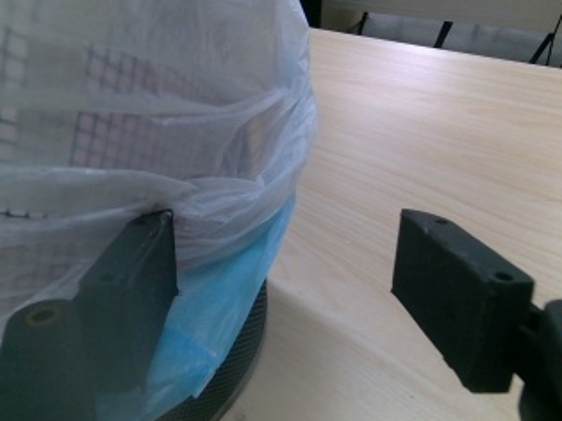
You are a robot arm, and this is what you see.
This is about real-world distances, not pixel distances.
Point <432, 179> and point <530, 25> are 135.4 centimetres apart.
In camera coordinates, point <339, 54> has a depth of 50.2 centimetres.
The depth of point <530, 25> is 133.5 centimetres.
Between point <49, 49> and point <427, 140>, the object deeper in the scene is point <427, 140>.
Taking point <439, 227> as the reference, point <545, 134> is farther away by 26.1 centimetres.
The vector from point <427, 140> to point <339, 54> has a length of 20.3 centimetres.
